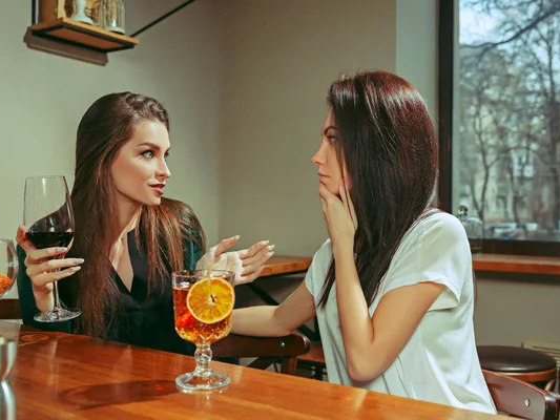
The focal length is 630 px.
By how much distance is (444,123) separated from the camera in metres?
3.30

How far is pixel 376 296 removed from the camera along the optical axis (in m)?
1.25

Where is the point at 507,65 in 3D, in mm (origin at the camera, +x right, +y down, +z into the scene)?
(1152, -730, 3173)

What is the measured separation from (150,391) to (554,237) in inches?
106

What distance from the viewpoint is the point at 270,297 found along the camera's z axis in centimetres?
316

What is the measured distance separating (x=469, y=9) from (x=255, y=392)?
9.73 feet

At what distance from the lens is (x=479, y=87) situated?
3261 mm

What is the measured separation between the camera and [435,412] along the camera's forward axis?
0.75 metres

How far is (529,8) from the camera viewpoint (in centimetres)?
311

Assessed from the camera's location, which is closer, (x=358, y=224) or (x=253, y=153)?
(x=358, y=224)

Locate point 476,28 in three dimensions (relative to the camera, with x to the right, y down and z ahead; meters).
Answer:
(1.02, -0.95, 3.27)

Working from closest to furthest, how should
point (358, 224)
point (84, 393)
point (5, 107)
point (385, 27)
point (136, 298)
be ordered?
point (84, 393)
point (358, 224)
point (136, 298)
point (5, 107)
point (385, 27)

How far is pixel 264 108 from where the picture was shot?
3580mm

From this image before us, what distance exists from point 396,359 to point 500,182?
2273mm

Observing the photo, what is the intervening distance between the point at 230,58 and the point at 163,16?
2.34 feet

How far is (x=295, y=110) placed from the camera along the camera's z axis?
344 centimetres

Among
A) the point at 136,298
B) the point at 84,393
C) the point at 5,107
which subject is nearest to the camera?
the point at 84,393

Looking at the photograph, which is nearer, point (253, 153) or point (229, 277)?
point (229, 277)

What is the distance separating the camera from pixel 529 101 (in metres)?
3.11

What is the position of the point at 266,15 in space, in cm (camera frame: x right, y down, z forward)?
(-8, -110, 356)

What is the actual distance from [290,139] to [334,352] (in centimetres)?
227

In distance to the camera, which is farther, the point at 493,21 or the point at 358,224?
the point at 493,21

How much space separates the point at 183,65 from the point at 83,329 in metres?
2.22
